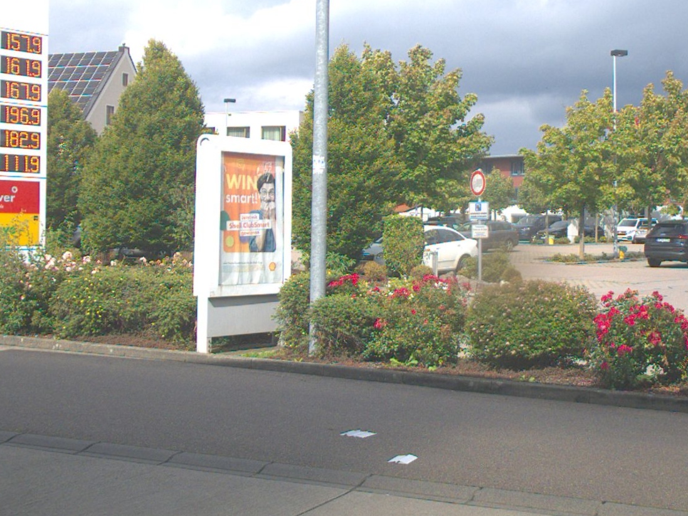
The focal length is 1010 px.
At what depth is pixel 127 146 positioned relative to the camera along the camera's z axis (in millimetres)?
33084

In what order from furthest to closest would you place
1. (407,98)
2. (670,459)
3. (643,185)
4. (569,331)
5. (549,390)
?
(643,185) > (407,98) > (569,331) > (549,390) > (670,459)

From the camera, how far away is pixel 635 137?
136 ft

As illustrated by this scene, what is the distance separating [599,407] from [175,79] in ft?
87.6

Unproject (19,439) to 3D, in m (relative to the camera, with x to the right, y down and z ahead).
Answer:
(-2.46, 1.31, 7.84)

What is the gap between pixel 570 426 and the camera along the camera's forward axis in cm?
808

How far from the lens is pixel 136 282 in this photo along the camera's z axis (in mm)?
14155

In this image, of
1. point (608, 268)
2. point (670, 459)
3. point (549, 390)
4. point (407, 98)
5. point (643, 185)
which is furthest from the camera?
point (643, 185)

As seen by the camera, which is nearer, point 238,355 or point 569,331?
point 569,331

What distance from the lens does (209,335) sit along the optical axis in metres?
13.1

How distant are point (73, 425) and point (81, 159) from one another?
31452mm

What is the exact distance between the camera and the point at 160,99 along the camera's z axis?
32.9 m

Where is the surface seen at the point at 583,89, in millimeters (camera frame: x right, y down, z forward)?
(9140, -6098, 38063)

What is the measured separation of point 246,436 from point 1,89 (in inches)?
473

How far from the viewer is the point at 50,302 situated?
48.2 ft

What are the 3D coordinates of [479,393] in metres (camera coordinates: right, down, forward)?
(1.29, 1.23, 9.67)

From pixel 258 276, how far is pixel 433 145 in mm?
17634

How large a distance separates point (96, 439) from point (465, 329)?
4.76 metres

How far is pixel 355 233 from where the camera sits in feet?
88.1

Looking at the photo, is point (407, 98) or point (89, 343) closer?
point (89, 343)

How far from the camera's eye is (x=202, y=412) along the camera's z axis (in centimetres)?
884

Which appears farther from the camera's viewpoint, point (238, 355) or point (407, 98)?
point (407, 98)

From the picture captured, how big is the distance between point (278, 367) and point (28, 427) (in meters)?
3.56
